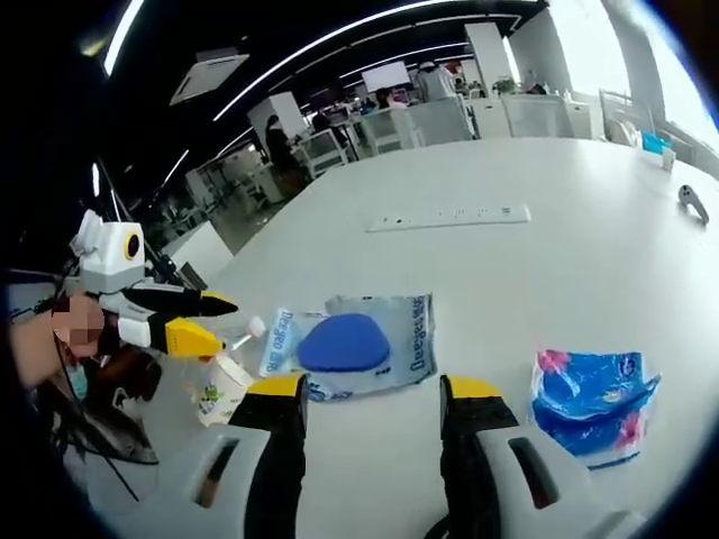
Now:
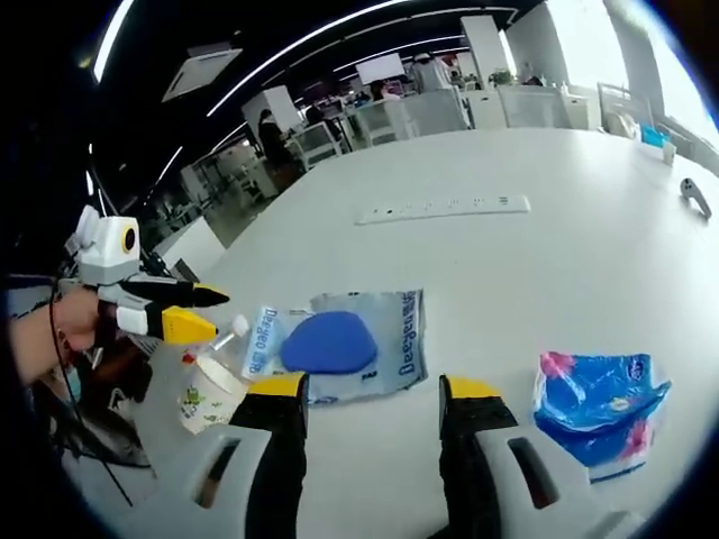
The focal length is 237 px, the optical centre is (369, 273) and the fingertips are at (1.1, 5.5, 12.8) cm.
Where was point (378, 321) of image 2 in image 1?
[390, 322]
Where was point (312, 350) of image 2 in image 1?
[328, 350]
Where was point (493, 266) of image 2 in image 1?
[496, 272]
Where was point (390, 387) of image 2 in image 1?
[402, 382]
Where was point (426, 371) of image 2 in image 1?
[436, 366]
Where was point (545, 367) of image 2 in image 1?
[542, 363]
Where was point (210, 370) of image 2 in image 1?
[229, 368]
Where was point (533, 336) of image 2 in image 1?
[532, 335]
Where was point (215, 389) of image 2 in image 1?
[234, 385]
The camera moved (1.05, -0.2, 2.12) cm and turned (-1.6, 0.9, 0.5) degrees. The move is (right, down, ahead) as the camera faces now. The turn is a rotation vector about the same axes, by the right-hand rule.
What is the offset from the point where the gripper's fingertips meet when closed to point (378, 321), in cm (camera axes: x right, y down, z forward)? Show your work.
In image 1: (390, 322)
Lens distortion: small
With the camera's turn undone = (390, 322) rotated by (1.6, -0.9, -0.5) degrees = (387, 315)
Parallax in x = 387 − 378 = 9 px, too small to triangulate
Depth ≈ 24.1 cm
Right of the camera = (x − centre x) × depth / focal length = (378 − 369) × 24.1 / 237 = 0.9 cm
Down from the camera = (y − centre y) × depth / focal length = (321 − 273) × 24.1 / 237 = 4.9 cm
From the fingertips = (right, down, depth) − fingertips = (0.9, 4.9, 24.1) − (1.1, 5.5, 12.8) = (-0.2, -0.6, 11.3) cm
Between the fingers? no
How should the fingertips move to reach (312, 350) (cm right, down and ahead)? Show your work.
In image 1: (328, 350)
Lens distortion: too large to triangulate
Depth ≈ 23.7 cm
Right of the camera ≈ -6.0 cm
Down from the camera ≈ 8.2 cm
From the fingertips = (right, down, depth) − fingertips = (-6.0, 8.2, 23.7) − (1.1, 5.5, 12.8) = (-7.1, 2.7, 10.9) cm
Between the fingers? no
